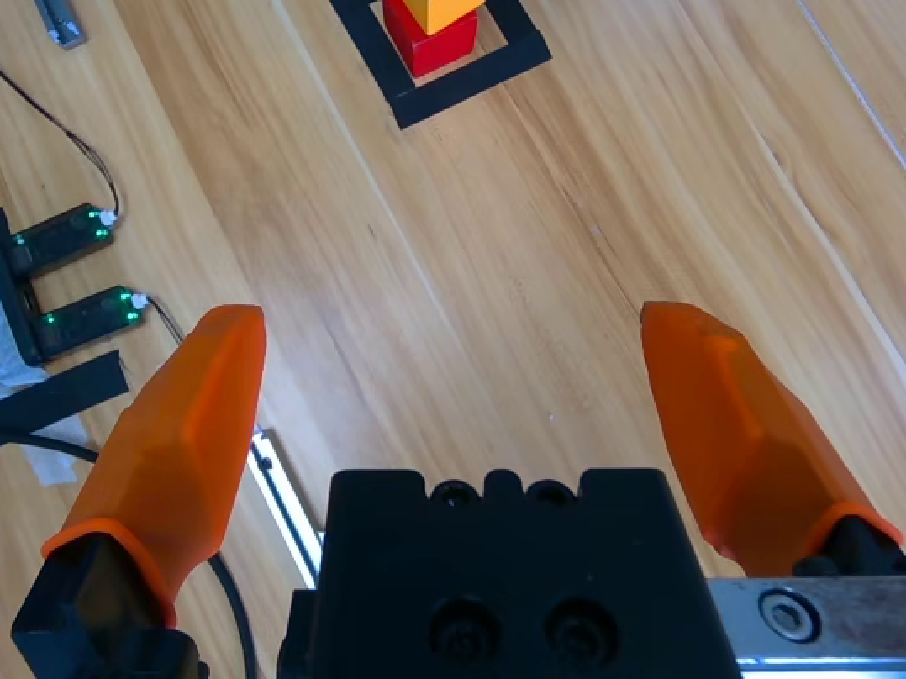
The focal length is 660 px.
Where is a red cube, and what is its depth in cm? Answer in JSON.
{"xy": [426, 52], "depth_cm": 37.1}
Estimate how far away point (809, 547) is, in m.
0.093
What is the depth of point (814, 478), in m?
0.094
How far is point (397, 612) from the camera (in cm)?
6.6
